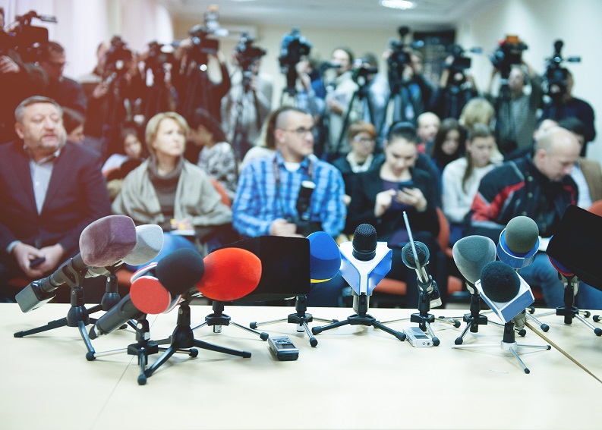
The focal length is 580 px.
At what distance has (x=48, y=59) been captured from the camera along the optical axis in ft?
12.3

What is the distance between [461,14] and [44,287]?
577cm

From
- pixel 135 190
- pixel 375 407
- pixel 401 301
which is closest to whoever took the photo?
pixel 375 407

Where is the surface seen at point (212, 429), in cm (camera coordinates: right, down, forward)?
(-18, 44, 117)

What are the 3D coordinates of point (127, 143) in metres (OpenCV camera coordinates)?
(-1.18, -0.49, 3.92)

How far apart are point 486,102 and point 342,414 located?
139 inches

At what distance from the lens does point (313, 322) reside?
1937 millimetres

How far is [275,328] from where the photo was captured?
1.89m

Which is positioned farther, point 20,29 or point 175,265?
point 20,29

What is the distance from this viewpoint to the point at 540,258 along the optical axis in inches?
126

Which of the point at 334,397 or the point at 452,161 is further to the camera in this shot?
the point at 452,161

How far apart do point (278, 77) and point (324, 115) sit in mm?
2533

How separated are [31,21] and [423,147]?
2.80m

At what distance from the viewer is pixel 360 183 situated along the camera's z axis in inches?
140

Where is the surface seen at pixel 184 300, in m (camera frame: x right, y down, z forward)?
(-0.31, 0.23, 1.54)

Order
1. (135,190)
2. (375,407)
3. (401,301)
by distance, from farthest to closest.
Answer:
(135,190) → (401,301) → (375,407)

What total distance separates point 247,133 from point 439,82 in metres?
1.65

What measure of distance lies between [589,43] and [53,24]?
4101 mm

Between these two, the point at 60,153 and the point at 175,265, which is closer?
the point at 175,265

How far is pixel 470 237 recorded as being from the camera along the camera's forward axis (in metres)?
1.75

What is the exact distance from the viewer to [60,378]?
4.62 ft

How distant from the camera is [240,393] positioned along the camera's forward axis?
135 centimetres

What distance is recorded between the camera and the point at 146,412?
1.24 m
